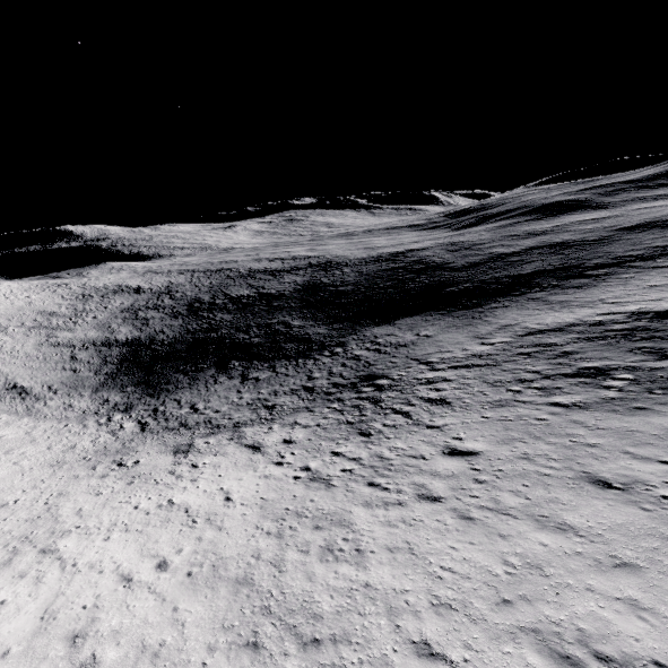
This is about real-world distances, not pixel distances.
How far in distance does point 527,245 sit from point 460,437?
2022 inches

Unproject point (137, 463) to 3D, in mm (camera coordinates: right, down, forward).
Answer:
(-12616, 8371, 23238)

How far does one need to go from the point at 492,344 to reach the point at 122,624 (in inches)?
1019

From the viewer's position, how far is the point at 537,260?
47.0 metres

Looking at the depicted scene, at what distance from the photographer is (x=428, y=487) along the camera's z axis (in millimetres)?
12539

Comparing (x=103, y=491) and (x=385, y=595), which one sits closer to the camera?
(x=385, y=595)

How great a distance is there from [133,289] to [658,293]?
87.0 metres

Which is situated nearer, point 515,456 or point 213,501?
point 515,456

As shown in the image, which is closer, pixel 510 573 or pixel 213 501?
pixel 510 573

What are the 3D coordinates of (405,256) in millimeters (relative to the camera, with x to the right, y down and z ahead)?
(14770, -16058, 74966)

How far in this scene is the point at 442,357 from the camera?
27.8 metres

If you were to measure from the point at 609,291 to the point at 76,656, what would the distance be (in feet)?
126

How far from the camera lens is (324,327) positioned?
1875 inches

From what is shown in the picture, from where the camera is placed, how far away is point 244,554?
11156mm

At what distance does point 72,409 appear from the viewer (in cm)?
3933

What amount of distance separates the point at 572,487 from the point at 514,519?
2246 mm

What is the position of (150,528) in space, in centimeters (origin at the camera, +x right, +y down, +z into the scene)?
(-717, 764, 1415)

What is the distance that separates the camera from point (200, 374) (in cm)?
4195

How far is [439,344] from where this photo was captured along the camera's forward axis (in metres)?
31.2

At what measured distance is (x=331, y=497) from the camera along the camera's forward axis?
13.5m

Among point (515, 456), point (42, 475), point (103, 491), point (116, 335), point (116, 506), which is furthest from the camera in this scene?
point (116, 335)

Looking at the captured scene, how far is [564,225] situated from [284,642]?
257 ft

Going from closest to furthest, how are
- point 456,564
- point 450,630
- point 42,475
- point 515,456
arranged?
1. point 450,630
2. point 456,564
3. point 515,456
4. point 42,475
